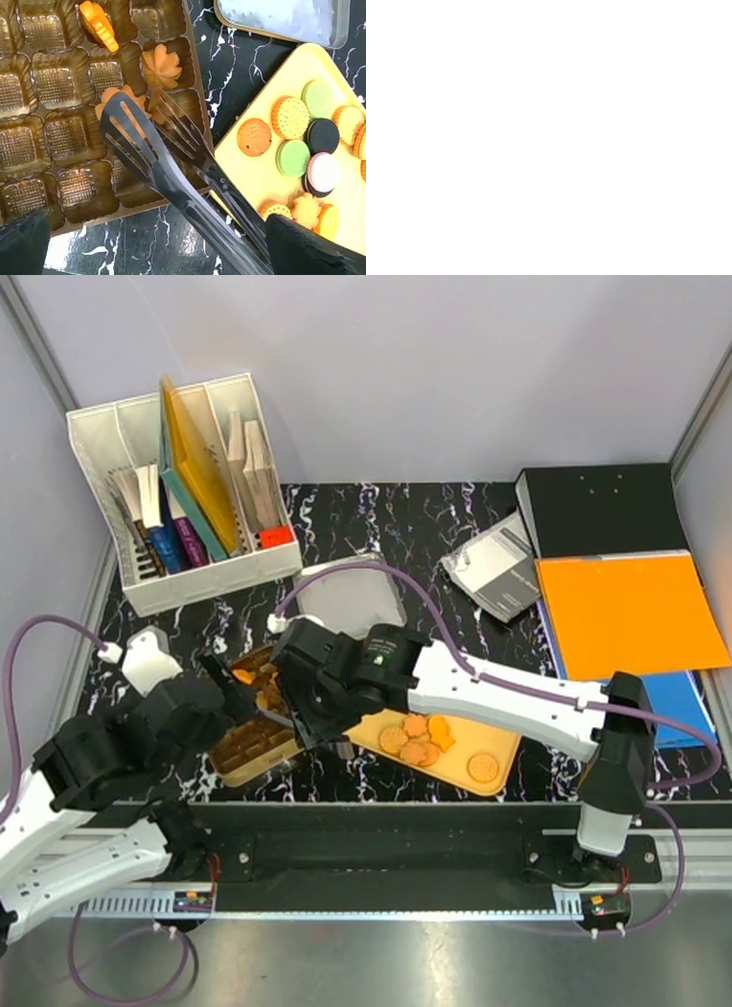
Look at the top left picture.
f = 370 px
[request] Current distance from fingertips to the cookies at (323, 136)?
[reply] 343 mm
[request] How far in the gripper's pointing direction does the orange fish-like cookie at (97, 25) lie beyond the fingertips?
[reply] 173 mm
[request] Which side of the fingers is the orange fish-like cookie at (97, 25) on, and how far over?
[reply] 47 mm to the left
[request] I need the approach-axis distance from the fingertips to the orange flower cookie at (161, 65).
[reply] 192 mm
